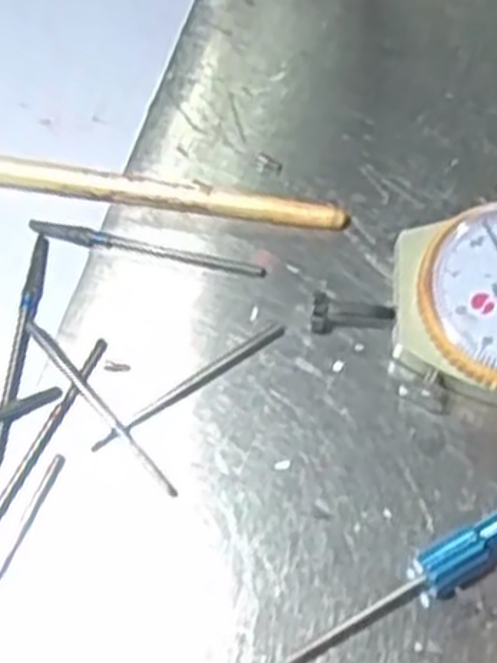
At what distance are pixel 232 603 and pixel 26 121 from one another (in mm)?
111

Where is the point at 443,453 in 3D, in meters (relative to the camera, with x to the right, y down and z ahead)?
(0.037, 0.023, 0.201)

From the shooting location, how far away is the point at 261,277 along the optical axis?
0.213 meters

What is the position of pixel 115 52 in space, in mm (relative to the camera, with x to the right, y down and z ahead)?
(-30, -63, 233)

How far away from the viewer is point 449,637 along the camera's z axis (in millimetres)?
189

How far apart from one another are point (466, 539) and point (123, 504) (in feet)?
0.204

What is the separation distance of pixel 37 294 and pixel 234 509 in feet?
0.193

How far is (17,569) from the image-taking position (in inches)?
7.55

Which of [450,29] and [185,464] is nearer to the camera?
[185,464]

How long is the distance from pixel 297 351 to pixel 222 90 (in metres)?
0.063

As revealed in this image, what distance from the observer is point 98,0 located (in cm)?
23.9

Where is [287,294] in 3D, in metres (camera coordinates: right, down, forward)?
(0.008, -0.008, 0.212)

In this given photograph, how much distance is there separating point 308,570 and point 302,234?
0.067 meters

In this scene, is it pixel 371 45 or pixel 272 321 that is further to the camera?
pixel 371 45

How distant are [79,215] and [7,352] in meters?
0.033

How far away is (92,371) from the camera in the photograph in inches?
8.07

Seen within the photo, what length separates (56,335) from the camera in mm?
208

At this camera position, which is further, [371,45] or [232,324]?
[371,45]

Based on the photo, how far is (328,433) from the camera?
7.93 inches

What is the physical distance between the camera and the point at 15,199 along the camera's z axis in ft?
0.711

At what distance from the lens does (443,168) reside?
223 mm
